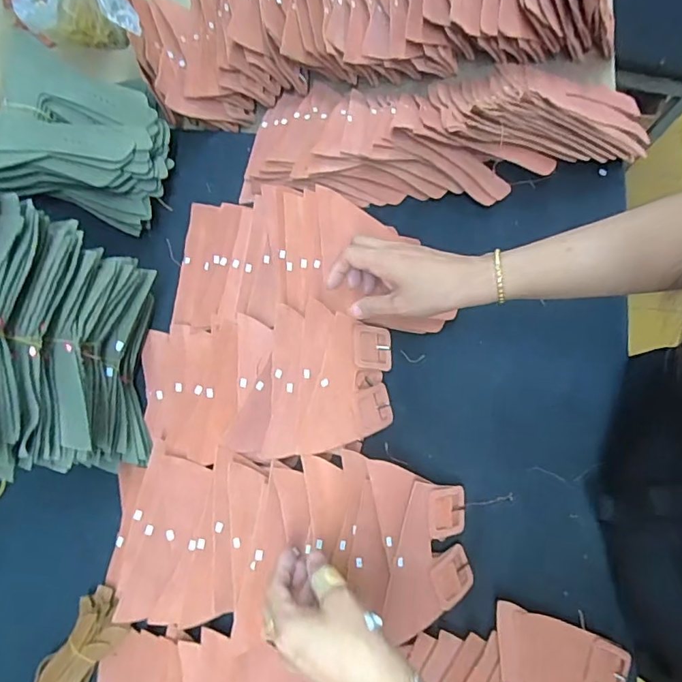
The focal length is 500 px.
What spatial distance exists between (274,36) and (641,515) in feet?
2.006

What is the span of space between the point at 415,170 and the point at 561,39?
278mm

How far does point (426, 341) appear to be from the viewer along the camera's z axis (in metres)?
0.559

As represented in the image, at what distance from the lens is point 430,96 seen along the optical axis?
652 mm

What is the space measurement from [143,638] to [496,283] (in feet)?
1.528

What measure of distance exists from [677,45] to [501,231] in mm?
696

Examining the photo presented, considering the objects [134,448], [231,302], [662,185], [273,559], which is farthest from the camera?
[662,185]

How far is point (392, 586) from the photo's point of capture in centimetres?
45.8

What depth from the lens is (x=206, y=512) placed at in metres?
0.471

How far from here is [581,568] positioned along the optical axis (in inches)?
19.83

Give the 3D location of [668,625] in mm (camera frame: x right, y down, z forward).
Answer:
(266, 231, 402)

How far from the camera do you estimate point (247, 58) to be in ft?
1.976

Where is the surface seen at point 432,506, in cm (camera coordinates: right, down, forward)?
(8.9, 16.1, 48.0)

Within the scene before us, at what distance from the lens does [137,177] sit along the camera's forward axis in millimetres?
543

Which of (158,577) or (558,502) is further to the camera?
(558,502)

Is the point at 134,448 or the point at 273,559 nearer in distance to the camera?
the point at 273,559

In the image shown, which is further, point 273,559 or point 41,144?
point 41,144

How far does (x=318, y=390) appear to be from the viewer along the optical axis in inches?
19.31

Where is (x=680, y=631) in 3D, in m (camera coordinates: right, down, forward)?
(0.266, 0.228, 0.387)

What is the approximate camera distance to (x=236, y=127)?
635 millimetres

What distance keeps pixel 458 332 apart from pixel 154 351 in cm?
33.8

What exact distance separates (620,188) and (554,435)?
0.990 ft

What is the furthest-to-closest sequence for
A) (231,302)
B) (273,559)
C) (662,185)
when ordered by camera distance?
(662,185), (231,302), (273,559)
